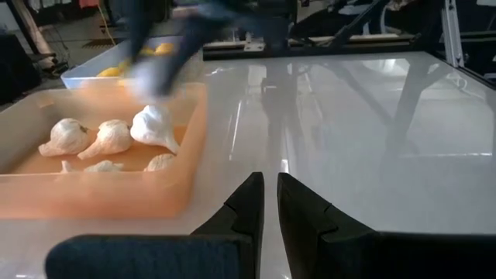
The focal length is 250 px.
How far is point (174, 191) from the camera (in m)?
0.230
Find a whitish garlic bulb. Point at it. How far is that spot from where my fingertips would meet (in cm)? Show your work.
Where the fingertips would meet: pixel (272, 185), depth ≈ 11.0 cm
Whitish garlic bulb: pixel (70, 142), depth ≈ 31.5 cm
Forward = object depth - fingertip depth = 31.5 - 11.0 = 20.5 cm
Right of the fingertips ≈ -23.7 cm
Down from the fingertips ≈ -1.8 cm
Straight-line distance = √(forward² + right² + down²) = √(20.5² + (-23.7)² + (-1.8)²) = 31.4 cm
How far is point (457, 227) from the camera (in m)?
0.215
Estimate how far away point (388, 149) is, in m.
0.307
